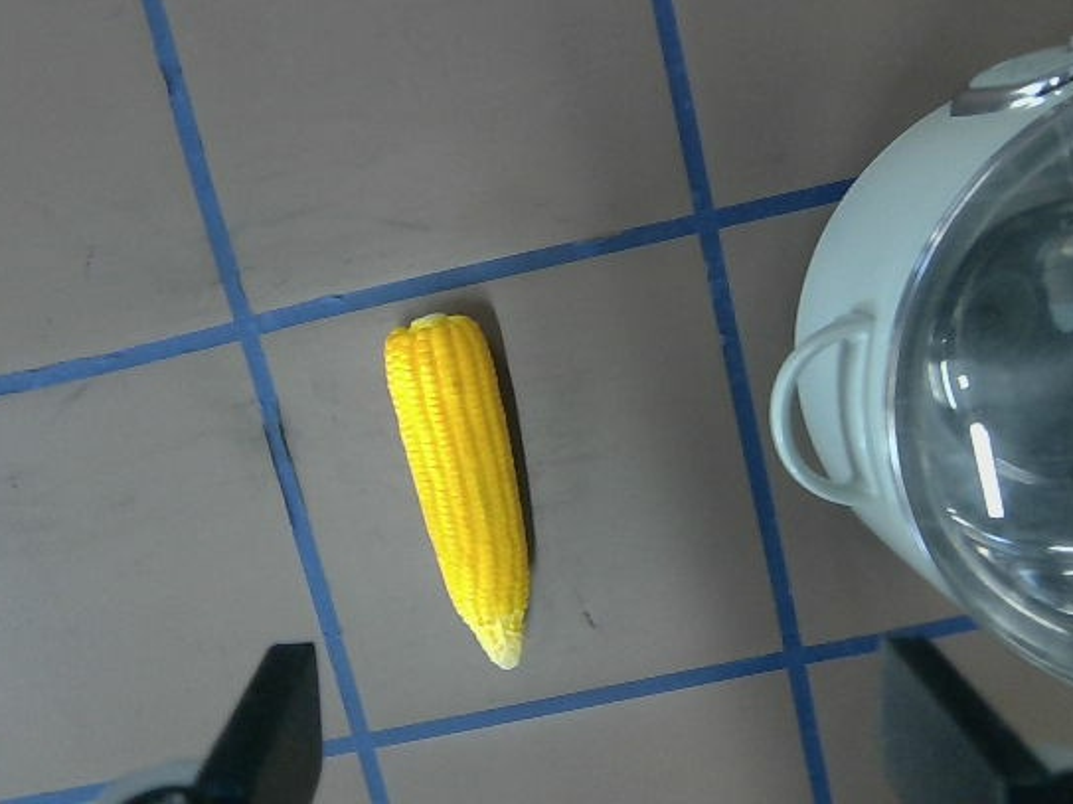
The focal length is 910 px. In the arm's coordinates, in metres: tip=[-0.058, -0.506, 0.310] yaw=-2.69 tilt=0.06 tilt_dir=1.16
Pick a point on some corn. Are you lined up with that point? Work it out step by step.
Corn: pixel (441, 374)
Going straight down, the gripper lands at: (572, 356)
Gap right in the picture ≈ -0.061 m
Gap up in the picture ≈ 0.001 m
Picture right, in the arm's axes = (cos(yaw), sin(yaw)) = (cos(-2.69), sin(-2.69)) = (-0.900, -0.436)
Picture up, in the arm's axes = (-sin(yaw), cos(yaw)) = (0.436, -0.900)
Move = gap right * picture right + gap up * picture up = -0.061 * (-0.900, -0.436) + 0.001 * (0.436, -0.900) = (0.055, 0.026) m
Goal = tip + move = (-0.058, -0.506) + (0.055, 0.026) = (-0.003, -0.480) m
Distance to move = sqrt(0.055^2 + 0.026^2) = 0.061 m
Lined up (within 0.02 m)? 0.061 >= 0.02, so no
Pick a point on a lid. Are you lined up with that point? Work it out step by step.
Lid: pixel (1016, 419)
Going straight down, the gripper lands at: (572, 356)
Gap right in the picture ≈ 0.205 m
Gap up in the picture ≈ -0.023 m
Picture right, in the arm's axes = (cos(yaw), sin(yaw)) = (cos(-2.69), sin(-2.69)) = (-0.900, -0.436)
Picture up, in the arm's axes = (-sin(yaw), cos(yaw)) = (0.436, -0.900)
Move = gap right * picture right + gap up * picture up = 0.205 * (-0.900, -0.436) + (-0.023) * (0.436, -0.900) = (-0.195, -0.069) m
Goal = tip + move = (-0.058, -0.506) + (-0.195, -0.069) = (-0.253, -0.575) m
Distance to move = sqrt((-0.195)^2 + (-0.069)^2) = 0.207 m
Lined up (within 0.02 m)? 0.207 >= 0.02, so no
